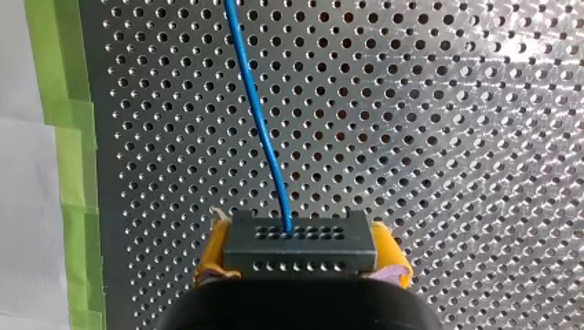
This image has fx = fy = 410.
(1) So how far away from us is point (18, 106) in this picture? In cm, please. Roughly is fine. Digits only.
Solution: 40
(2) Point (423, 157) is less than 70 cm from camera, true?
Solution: yes
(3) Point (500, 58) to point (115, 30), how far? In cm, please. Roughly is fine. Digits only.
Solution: 33
